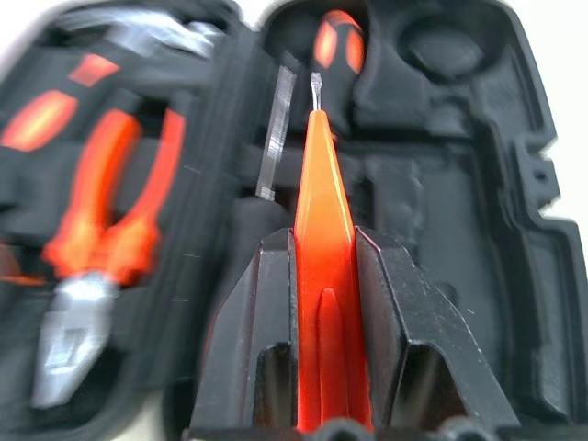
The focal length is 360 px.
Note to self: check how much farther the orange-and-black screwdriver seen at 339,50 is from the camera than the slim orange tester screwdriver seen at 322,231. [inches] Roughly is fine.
4 inches, approximately.

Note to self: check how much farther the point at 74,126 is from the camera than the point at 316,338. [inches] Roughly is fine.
4 inches, approximately.

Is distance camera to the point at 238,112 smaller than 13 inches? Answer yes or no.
yes

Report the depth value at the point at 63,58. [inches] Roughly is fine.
Somewhere near 8 inches.

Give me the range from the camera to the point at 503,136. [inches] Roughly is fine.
6 inches or so.

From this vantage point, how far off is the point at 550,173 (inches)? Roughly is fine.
Somewhere near 6 inches.

